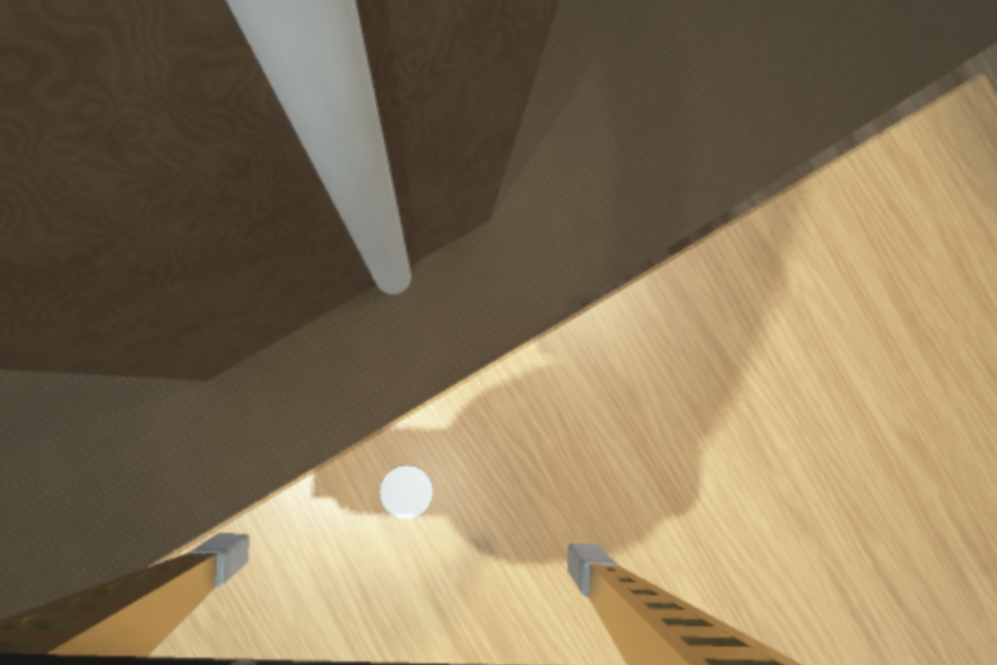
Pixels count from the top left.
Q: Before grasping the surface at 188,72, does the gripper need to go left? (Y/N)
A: Y
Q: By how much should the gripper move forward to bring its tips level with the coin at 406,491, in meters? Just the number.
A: 0.059
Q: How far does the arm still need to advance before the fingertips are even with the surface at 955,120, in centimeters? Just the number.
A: 7.4
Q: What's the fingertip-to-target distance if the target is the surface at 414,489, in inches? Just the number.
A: 2.3
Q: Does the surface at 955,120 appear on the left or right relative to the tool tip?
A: right
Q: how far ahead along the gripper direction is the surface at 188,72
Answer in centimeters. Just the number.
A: 18.2
